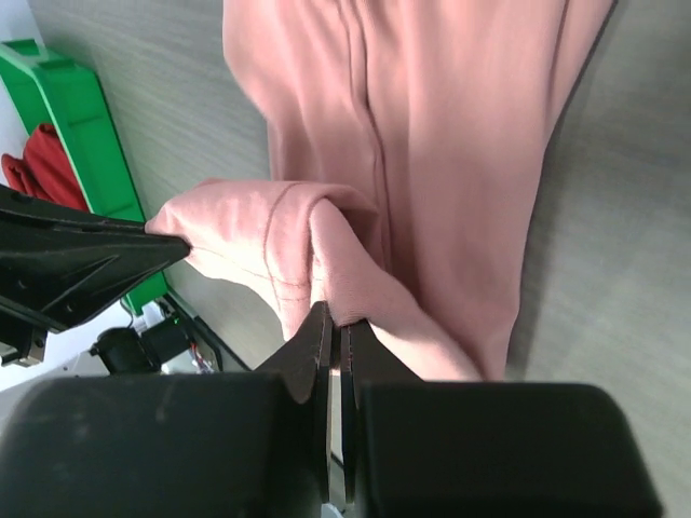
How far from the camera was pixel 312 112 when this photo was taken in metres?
0.223

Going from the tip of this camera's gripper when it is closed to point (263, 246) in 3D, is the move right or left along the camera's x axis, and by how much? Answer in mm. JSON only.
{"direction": "left", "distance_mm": 32}

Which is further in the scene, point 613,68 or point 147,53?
point 147,53

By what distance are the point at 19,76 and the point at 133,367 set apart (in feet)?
1.475

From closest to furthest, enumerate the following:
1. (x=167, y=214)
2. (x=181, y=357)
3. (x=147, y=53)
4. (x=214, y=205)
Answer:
(x=214, y=205)
(x=167, y=214)
(x=147, y=53)
(x=181, y=357)

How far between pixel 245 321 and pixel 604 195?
40.6 cm

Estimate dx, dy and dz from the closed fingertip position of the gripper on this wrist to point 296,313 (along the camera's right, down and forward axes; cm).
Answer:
(-1.8, 0.5, 2.5)

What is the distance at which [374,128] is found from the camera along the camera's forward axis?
0.207 m

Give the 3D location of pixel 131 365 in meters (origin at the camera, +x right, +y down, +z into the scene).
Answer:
(-0.311, 0.154, 0.603)

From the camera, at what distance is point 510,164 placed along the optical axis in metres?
0.163

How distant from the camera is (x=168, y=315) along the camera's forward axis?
0.691 meters

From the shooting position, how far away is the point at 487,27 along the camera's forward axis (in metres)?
0.148

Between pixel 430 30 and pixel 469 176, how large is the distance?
5.9cm

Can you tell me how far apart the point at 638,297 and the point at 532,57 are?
0.096 metres

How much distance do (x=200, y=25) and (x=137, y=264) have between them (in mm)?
172

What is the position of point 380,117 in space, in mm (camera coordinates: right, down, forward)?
(16, -67, 200)

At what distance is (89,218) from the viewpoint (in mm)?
220

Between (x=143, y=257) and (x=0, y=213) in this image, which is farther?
(x=143, y=257)

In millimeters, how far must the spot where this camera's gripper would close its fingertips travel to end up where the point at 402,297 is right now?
29

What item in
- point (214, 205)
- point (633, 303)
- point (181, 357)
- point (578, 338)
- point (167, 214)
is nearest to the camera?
point (633, 303)

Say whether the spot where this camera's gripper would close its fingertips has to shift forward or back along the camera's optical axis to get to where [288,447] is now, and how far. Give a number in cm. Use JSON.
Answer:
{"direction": "back", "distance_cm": 10.1}

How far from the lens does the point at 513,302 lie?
0.623 feet

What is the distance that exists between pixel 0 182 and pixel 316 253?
0.751 metres

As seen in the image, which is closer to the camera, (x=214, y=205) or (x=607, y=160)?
(x=607, y=160)

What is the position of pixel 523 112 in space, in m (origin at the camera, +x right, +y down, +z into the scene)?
(0.063, -0.052, 0.151)

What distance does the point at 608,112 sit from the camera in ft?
0.452

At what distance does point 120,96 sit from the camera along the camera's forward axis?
457 millimetres
